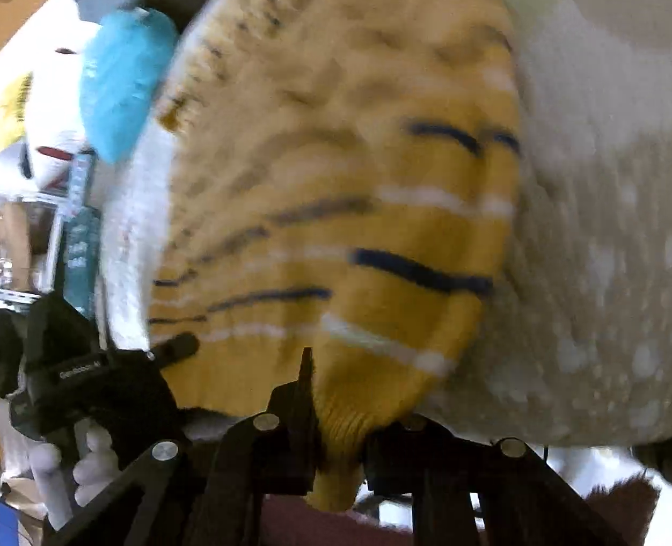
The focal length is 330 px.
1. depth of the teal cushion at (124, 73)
roughly 0.491 m
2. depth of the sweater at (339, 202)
roughly 0.165 m
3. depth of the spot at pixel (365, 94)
roughly 0.152 m
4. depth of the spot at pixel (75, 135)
roughly 0.668 m
